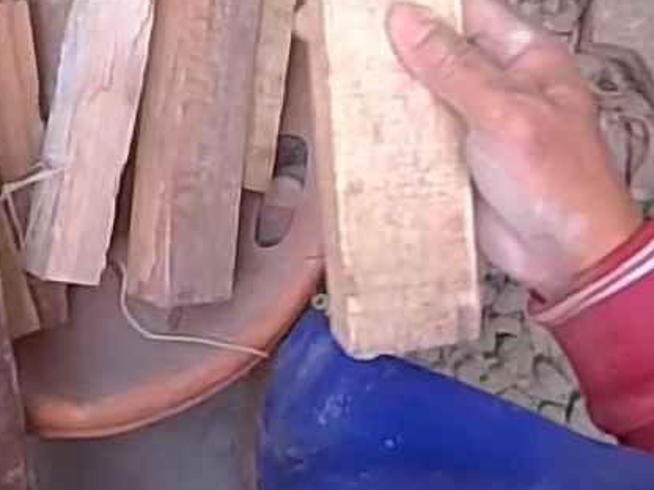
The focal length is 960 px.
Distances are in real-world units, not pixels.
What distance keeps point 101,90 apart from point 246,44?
0.351 feet

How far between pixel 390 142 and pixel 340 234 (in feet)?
0.14

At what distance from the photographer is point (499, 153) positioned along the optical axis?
0.37 metres

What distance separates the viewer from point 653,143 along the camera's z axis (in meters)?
0.74

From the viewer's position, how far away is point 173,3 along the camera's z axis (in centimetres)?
56.2

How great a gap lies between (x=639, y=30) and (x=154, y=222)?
1.218 feet

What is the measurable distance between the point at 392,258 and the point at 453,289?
0.098 feet

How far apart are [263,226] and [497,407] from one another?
1.058 feet

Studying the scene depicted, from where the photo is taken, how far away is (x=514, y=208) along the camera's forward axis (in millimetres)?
380

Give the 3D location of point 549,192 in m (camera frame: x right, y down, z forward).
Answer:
(0.083, -0.021, 0.373)

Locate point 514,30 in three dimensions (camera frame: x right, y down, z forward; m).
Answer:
(0.077, -0.089, 0.397)

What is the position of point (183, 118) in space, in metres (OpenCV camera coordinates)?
(-0.086, -0.075, 0.562)

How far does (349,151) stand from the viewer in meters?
0.39

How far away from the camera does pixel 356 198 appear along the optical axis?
0.40 m

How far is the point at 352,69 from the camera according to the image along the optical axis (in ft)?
1.28

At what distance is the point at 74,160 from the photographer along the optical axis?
530 mm

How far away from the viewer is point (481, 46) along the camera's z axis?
40.2cm
